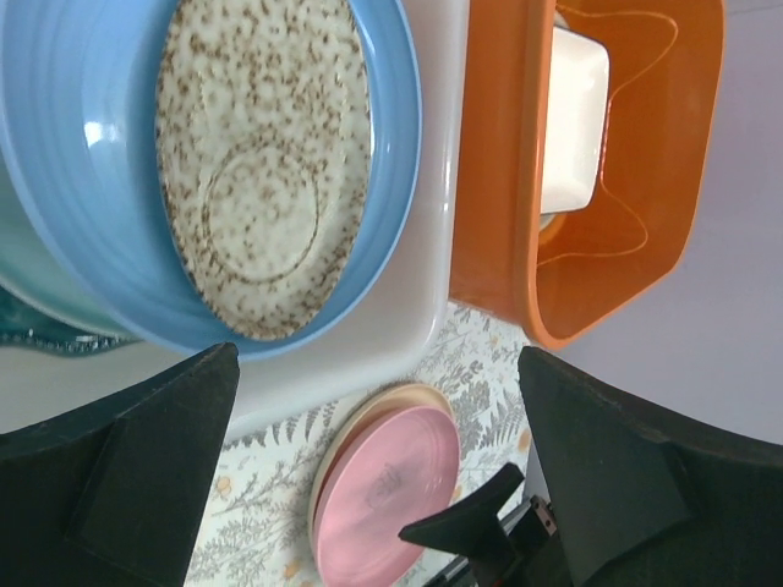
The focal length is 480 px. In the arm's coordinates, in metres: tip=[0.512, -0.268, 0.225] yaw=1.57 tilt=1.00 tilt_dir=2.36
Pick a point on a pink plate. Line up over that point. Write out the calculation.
Pink plate: at (395, 477)
Going straight down, the gripper lands at: (224, 306)
Gap right in the picture ≈ 0.227 m
Gap up in the picture ≈ -0.240 m
Picture right, in the arm's axes = (cos(yaw), sin(yaw)) = (cos(1.57), sin(1.57)) = (0.001, 1.000)
Picture up, in the arm's axes = (-sin(yaw), cos(yaw)) = (-1.000, 0.001)
Move = gap right × picture right + gap up × picture up = 0.227 × (0.001, 1.000) + (-0.240) × (-1.000, 0.001) = (0.240, 0.227) m
New position = tip + move = (0.512, -0.268) + (0.240, 0.227) = (0.752, -0.041) m
Distance to move = √(0.240² + 0.227²) = 0.330 m
Lined up before the move (within 0.02 m)? 0.330 ≥ 0.02, so no
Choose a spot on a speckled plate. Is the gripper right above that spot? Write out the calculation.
Speckled plate: at (264, 100)
Going straight down, the gripper lands at: (224, 306)
Gap right in the picture ≈ 0.027 m
Gap up in the picture ≈ 0.088 m
Picture right, in the arm's axes = (cos(yaw), sin(yaw)) = (cos(1.57), sin(1.57)) = (0.001, 1.000)
Picture up, in the arm's axes = (-sin(yaw), cos(yaw)) = (-1.000, 0.001)
Move = gap right × picture right + gap up × picture up = 0.027 × (0.001, 1.000) + 0.088 × (-1.000, 0.001) = (-0.088, 0.027) m
New position = tip + move = (0.512, -0.268) + (-0.088, 0.027) = (0.424, -0.241) m
Distance to move = √((-0.088)² + 0.027²) = 0.092 m
Lined up (within 0.02 m)? 0.092 ≥ 0.02, so no
